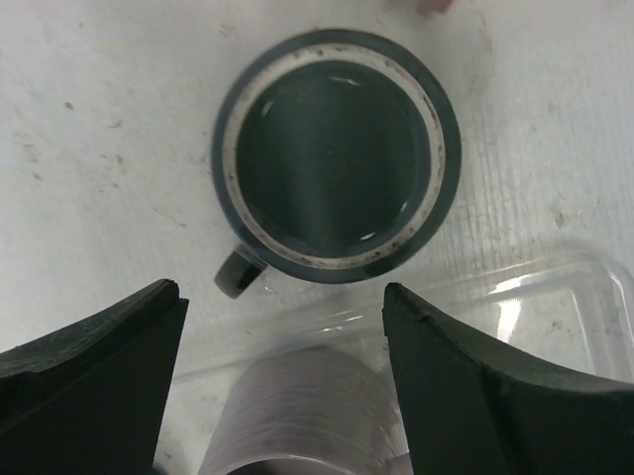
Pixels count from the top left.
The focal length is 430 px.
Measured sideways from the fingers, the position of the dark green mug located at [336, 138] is 0.018 meters to the right.
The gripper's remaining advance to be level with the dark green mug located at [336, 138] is 0.031 meters.
